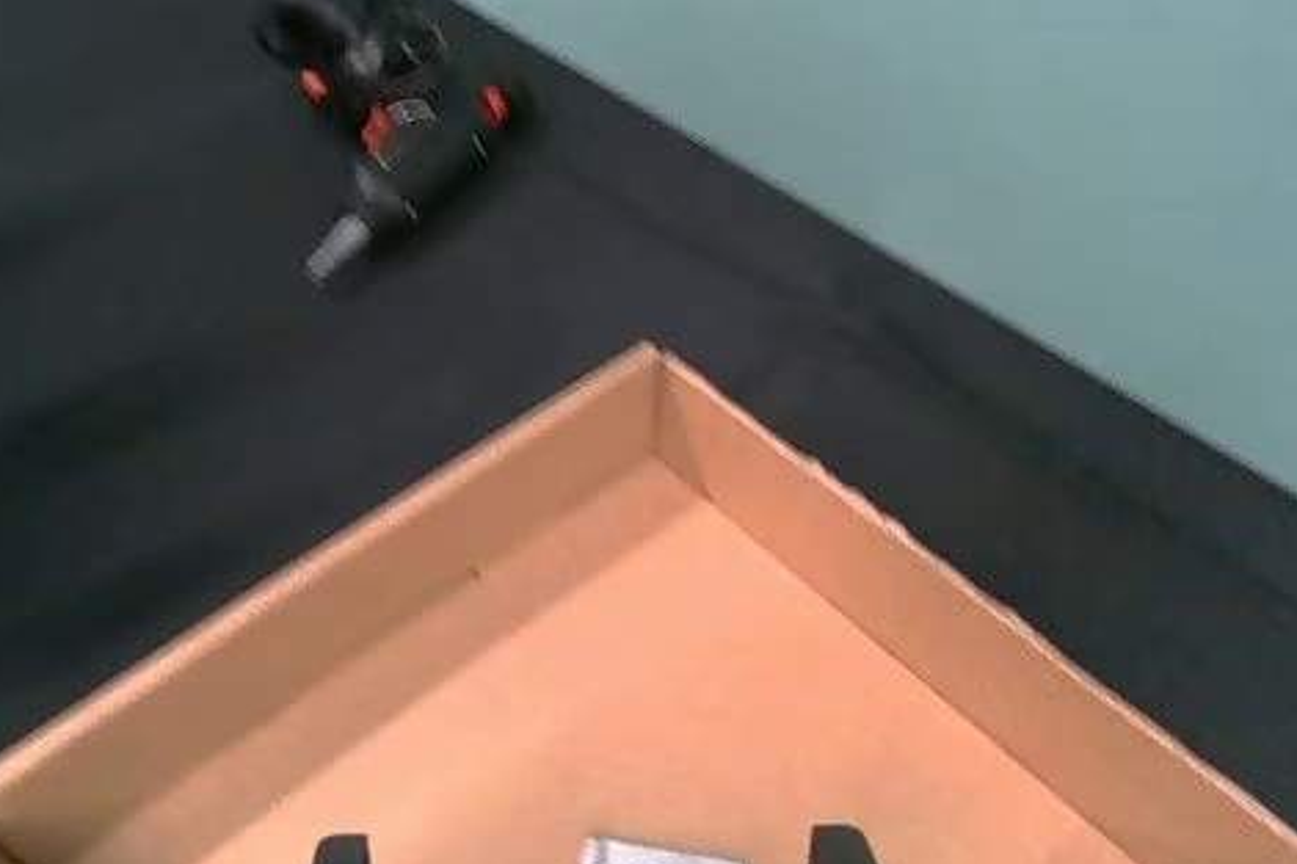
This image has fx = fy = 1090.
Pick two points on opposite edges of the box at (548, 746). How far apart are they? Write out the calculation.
Physical size: about 23.9 cm
Endpoints: (17, 746), (1176, 746)
Apparent size = 1176 - 17 = 1159 px
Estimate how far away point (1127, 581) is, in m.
0.285
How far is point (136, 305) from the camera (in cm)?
37.5
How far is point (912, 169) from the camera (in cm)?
68.4
